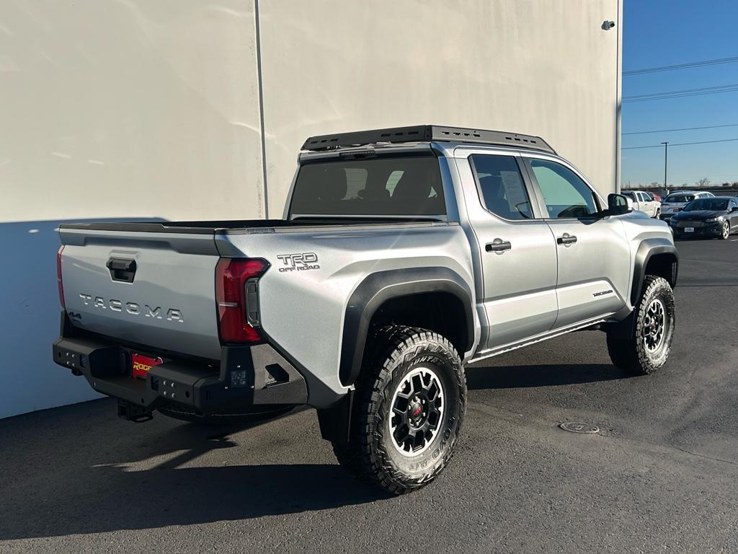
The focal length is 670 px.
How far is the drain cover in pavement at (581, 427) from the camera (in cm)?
471.9
